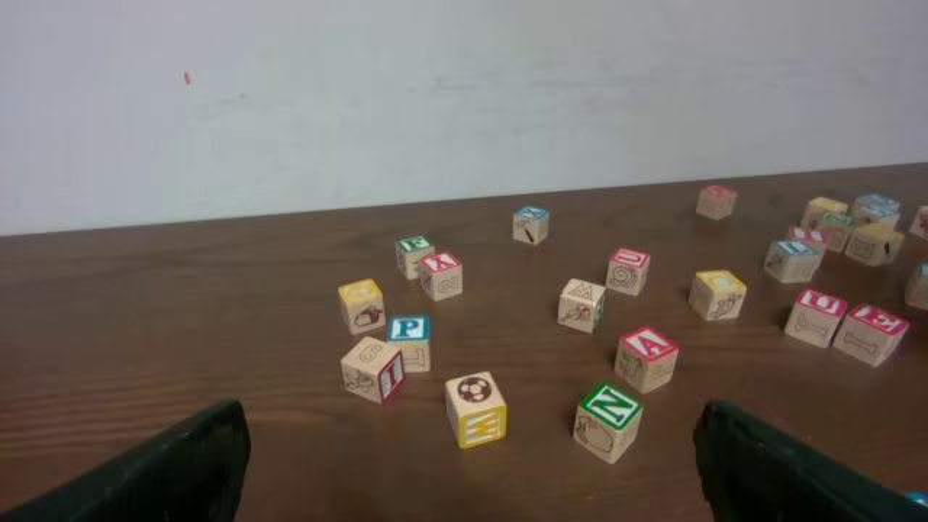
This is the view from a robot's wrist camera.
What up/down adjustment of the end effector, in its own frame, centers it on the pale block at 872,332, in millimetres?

Down 122 mm.

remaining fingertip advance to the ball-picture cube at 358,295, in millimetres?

262 mm.

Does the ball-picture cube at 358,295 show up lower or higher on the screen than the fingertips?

Higher.

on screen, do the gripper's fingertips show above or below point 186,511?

Above.

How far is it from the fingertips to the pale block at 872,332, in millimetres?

380 mm.

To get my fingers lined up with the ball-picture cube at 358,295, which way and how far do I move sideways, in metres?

Left 0.088 m.

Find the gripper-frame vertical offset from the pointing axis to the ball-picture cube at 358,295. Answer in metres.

Down 0.121 m.

